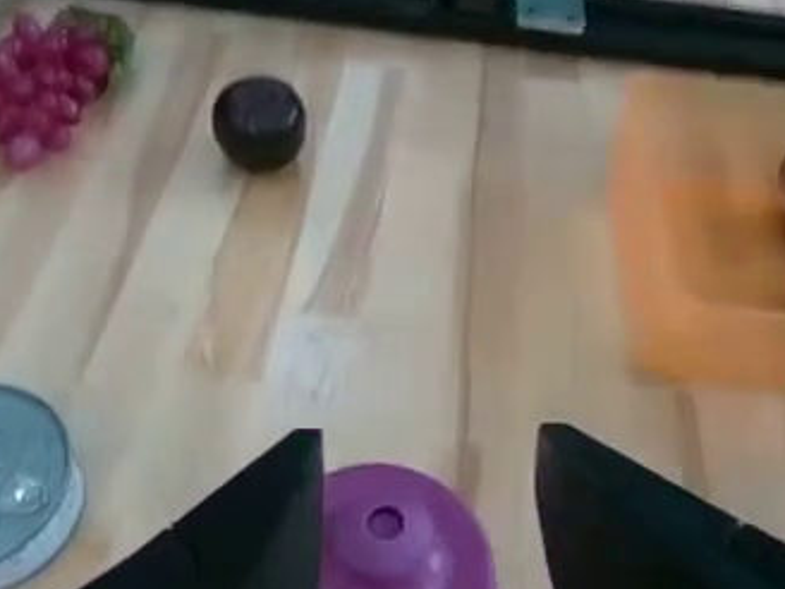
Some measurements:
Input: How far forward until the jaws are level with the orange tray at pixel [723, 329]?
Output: About 0.244 m.
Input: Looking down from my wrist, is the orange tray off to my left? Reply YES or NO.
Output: NO.
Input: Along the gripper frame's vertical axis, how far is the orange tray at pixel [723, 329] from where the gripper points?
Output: Down: 0.068 m.
